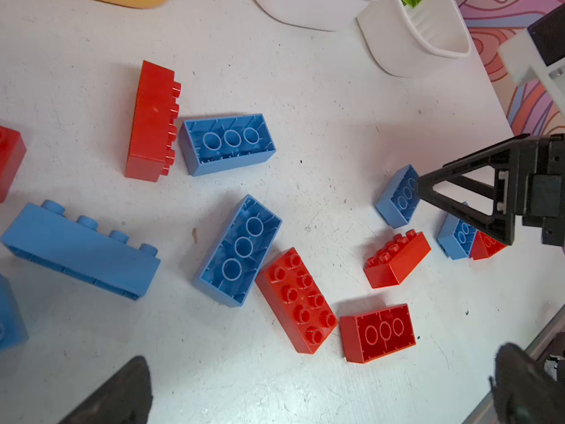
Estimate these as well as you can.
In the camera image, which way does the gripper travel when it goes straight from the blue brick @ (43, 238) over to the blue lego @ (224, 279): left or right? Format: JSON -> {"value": "right"}
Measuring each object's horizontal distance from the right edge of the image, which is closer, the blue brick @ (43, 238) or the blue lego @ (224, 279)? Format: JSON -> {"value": "the blue lego"}
